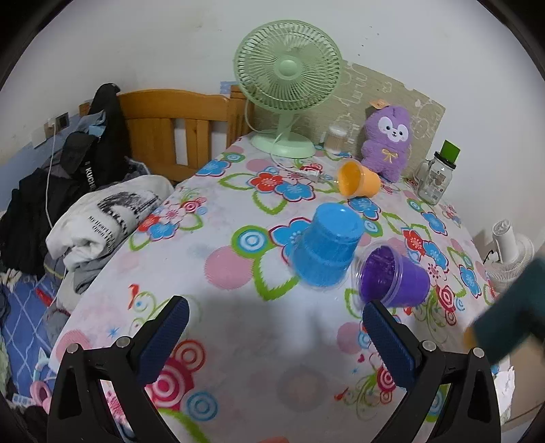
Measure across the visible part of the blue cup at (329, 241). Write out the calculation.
Real span ≈ 9.4 cm
Endpoints: (308, 283), (347, 207)
Span in the image = √((347 - 308)² + (283 - 207)²) = 85 px
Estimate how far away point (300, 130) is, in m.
0.583
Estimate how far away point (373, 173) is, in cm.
36.7
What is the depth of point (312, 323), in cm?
20.3
